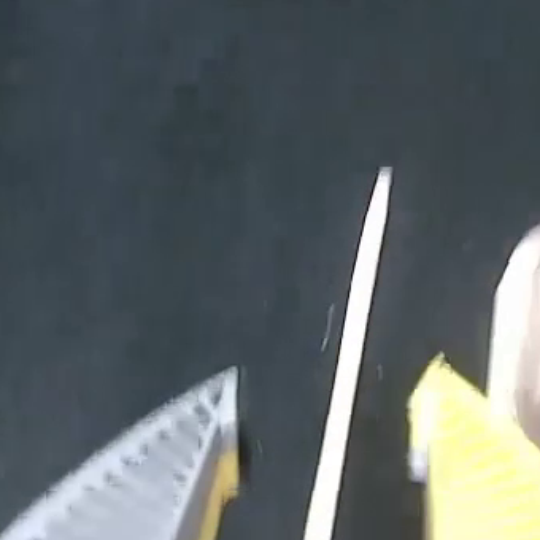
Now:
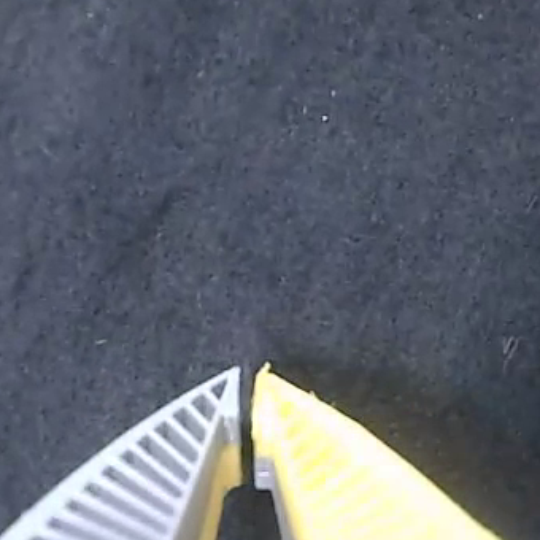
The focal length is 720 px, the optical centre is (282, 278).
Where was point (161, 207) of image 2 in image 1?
hidden
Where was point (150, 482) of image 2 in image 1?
on the gripper
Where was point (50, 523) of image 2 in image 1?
on the gripper
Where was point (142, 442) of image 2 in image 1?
on the gripper
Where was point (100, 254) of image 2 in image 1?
out of view
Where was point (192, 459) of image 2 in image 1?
on the gripper
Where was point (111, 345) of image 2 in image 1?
out of view
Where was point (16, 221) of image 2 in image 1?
out of view
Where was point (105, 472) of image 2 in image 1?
on the gripper
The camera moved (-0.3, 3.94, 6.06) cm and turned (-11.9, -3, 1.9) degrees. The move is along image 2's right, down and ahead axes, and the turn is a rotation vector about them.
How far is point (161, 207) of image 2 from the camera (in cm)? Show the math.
Same point in image 1: hidden, so can't triangulate
Estimated depth: about 13.7 cm
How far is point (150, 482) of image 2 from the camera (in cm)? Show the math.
Same point in image 1: it moves with the camera, so can't triangulate
Estimated depth: about 9.9 cm
